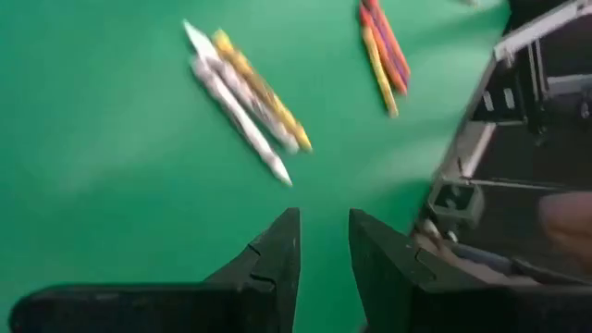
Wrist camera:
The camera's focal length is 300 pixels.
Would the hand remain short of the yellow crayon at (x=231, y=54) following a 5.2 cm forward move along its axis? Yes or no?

Yes.

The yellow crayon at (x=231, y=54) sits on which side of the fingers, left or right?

Confirmed: left.

